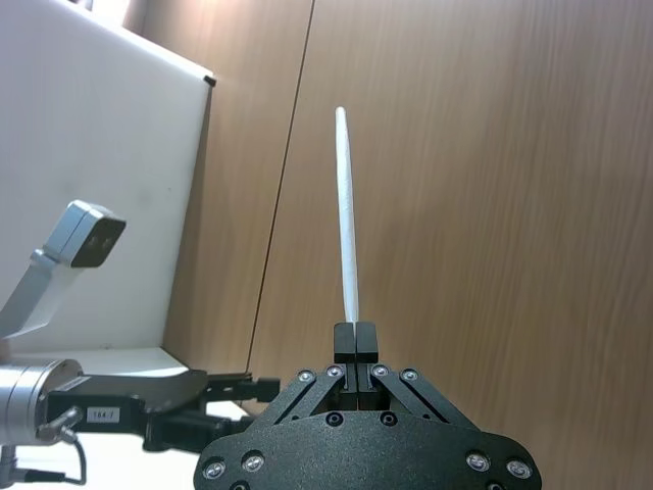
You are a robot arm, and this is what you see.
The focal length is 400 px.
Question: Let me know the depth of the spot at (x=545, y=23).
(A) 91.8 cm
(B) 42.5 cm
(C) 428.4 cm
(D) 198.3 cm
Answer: B

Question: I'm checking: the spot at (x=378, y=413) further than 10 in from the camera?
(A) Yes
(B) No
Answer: B

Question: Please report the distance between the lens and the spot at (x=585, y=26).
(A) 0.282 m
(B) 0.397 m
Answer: B

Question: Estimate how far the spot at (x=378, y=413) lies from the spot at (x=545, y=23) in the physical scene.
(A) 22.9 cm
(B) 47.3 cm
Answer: B

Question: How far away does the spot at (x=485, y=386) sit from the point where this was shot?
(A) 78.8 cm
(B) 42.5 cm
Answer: B

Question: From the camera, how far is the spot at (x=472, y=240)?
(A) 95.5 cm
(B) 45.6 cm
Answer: B

